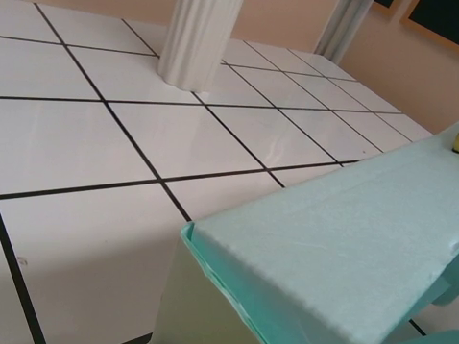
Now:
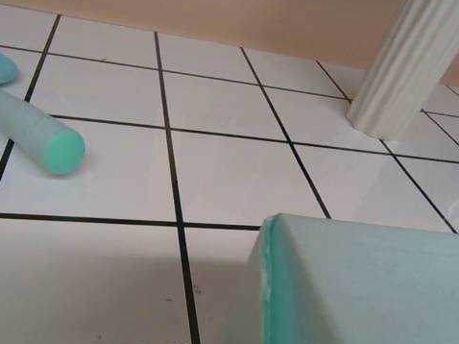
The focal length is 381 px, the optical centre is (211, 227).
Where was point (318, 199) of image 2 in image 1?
[139, 152]
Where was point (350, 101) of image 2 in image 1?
[158, 57]
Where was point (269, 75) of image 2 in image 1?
[72, 33]
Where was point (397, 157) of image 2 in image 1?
[208, 106]
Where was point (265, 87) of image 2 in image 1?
[69, 47]
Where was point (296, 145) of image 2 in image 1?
[111, 103]
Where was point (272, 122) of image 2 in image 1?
[82, 82]
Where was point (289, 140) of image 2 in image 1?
[103, 99]
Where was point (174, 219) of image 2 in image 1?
out of view
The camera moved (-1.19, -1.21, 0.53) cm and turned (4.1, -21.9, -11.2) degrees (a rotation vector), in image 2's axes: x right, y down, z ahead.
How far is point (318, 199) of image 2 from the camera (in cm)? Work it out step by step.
In image 1: (139, 152)
Lens distortion: small
With the camera's turn undone = (139, 152) rotated by (-4.1, 21.9, 11.2) degrees = (299, 182)
Disparity in x = 299 - 318 = -19 px
Pixels from centre = 299 - 211 = 88 px
Depth = (focal length * move right - pixels from centre * move ahead) / disparity = (381 * (-1.19) - 88 * 0.53) / (-19) = (-453.39 - 46.64) / (-19) = -500.03 / (-19) = 26.3 cm
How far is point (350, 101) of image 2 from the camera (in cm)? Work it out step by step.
In image 1: (158, 57)
Lens distortion: small
With the camera's turn undone = (158, 57) rotated by (-4.1, 21.9, 11.2) degrees = (337, 91)
Disparity in x = 337 - 350 = -13 px
Pixels from centre = 337 - 211 = 126 px
Depth = (focal length * move right - pixels from centre * move ahead) / disparity = (381 * (-1.19) - 126 * 0.53) / (-13) = (-453.39 - 66.78) / (-13) = -520.17 / (-13) = 40.0 cm
